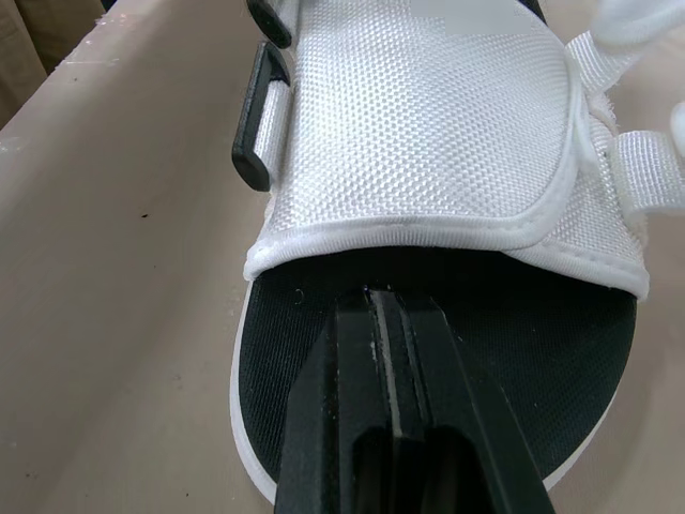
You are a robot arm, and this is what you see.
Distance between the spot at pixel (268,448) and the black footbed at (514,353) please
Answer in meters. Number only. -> 0.064
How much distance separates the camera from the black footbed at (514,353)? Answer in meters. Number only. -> 0.103
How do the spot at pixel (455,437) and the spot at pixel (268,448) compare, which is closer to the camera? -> spot at pixel (455,437)
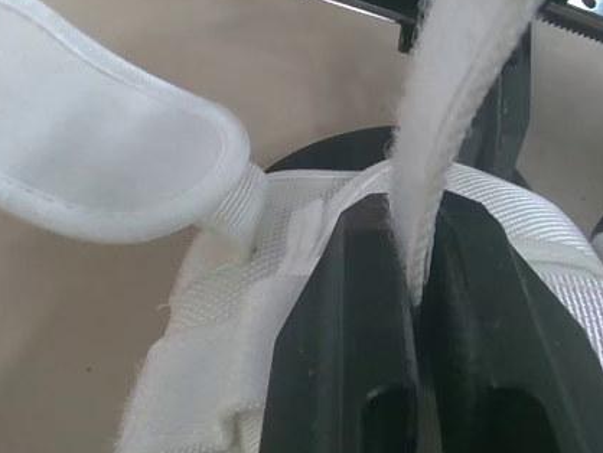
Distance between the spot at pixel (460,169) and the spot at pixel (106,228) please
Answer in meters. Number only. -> 0.078
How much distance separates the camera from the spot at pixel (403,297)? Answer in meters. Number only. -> 0.064
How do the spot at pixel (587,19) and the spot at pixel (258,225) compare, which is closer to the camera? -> spot at pixel (258,225)
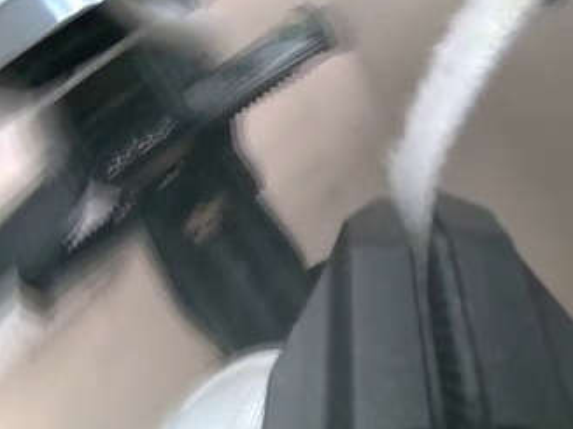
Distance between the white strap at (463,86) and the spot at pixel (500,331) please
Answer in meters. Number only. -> 0.030
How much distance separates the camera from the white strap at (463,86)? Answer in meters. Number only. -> 0.078
